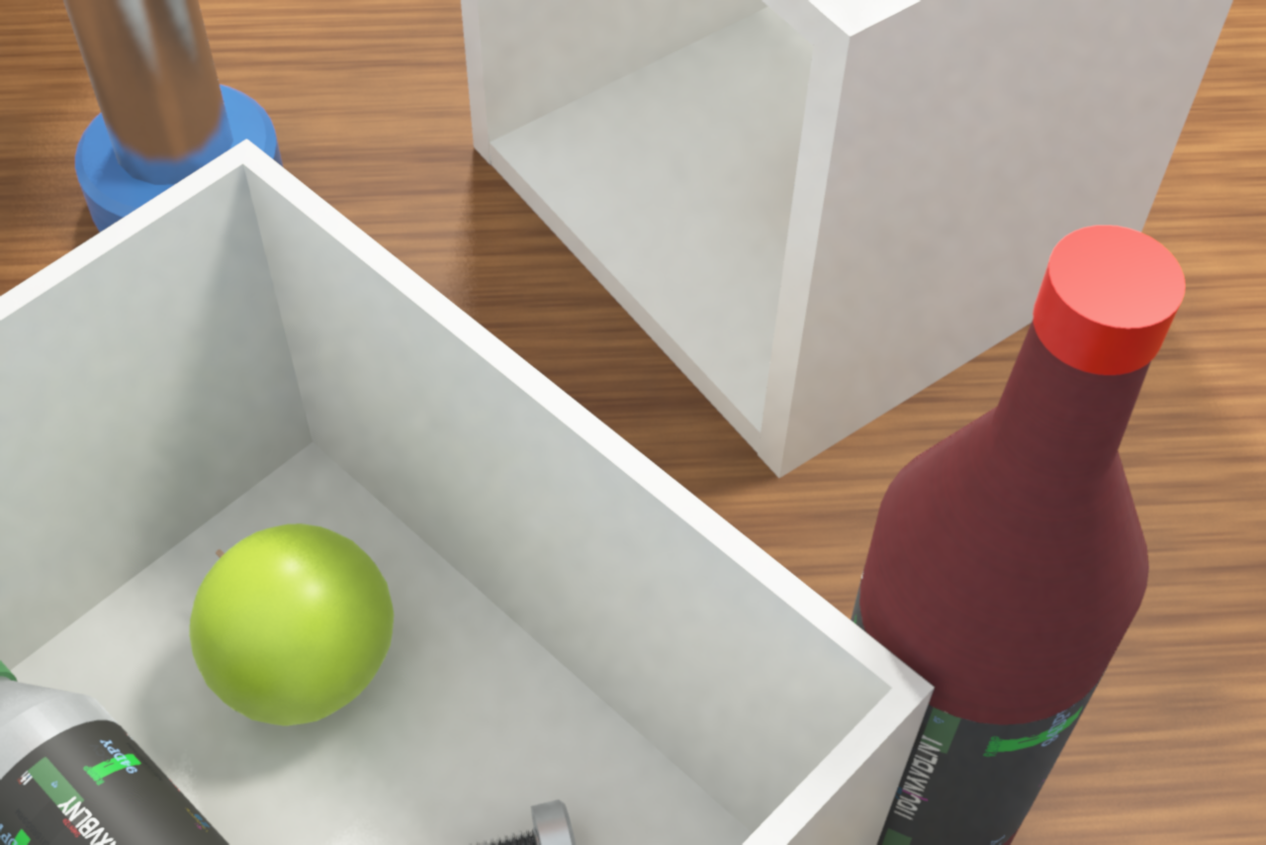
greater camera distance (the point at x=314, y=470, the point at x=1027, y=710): the point at x=314, y=470
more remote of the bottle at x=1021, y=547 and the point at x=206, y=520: the point at x=206, y=520
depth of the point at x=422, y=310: 53 cm
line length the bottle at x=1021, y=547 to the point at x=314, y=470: 36 cm
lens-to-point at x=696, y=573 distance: 50 cm
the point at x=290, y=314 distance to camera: 62 cm
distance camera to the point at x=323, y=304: 59 cm
